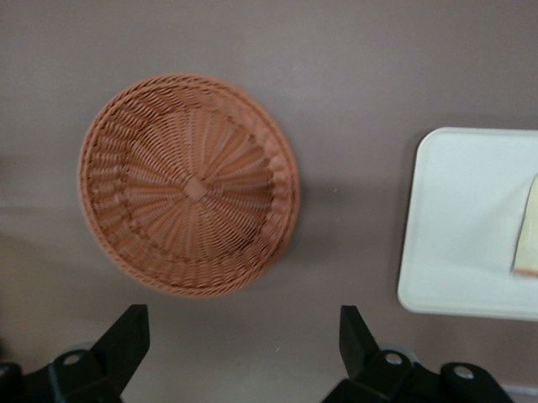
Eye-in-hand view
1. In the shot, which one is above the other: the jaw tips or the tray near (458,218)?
In the shot, the tray near (458,218) is above the jaw tips.
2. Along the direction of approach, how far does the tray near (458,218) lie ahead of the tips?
Close to 28.7 cm.
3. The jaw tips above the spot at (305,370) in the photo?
Yes.
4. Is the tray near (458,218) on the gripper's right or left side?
Hmm, right.
